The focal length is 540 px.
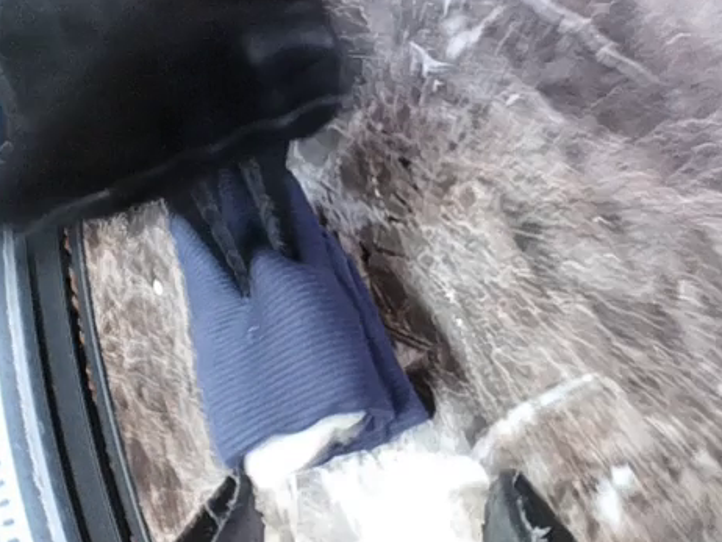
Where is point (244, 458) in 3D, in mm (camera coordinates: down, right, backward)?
(48, -30, -130)

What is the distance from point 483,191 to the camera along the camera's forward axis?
0.17 m

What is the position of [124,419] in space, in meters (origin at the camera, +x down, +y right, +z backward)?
(0.064, -0.100, -0.207)

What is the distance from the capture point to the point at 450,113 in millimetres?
177

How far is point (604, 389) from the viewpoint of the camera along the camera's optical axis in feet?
0.46

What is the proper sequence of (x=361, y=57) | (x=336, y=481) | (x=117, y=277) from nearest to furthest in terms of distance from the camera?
(x=336, y=481), (x=361, y=57), (x=117, y=277)

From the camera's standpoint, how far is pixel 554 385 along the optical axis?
147 millimetres

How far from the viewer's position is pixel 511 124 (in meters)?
0.17

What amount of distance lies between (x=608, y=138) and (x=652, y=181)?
0.79 inches

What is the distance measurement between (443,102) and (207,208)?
0.309 feet

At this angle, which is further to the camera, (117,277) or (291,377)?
(117,277)

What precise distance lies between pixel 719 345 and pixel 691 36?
0.343 ft

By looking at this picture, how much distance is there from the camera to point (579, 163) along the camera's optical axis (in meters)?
0.16

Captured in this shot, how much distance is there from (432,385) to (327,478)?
0.156ft

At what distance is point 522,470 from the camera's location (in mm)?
146

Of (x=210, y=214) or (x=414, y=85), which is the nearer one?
(x=210, y=214)

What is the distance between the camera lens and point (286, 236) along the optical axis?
0.14 m

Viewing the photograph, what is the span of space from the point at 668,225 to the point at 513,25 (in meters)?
0.09

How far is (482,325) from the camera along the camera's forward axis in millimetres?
159

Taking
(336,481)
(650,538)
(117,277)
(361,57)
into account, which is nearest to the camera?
(650,538)

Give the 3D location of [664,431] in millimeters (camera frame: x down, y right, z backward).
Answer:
(47, 87, -132)

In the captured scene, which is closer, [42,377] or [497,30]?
[497,30]
